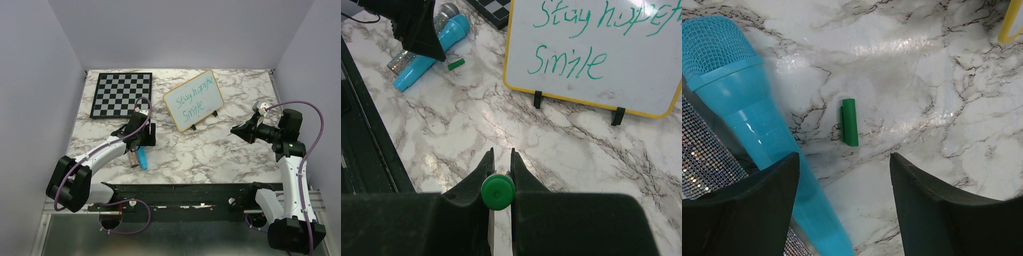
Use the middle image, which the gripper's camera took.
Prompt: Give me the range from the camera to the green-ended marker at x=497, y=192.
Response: roughly 7.1 cm

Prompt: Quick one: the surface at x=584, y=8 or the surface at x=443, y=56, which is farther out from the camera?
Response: the surface at x=443, y=56

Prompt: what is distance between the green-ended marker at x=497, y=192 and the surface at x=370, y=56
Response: roughly 64.1 cm

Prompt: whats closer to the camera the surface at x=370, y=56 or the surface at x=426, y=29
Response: the surface at x=426, y=29

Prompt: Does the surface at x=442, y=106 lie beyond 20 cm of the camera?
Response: yes

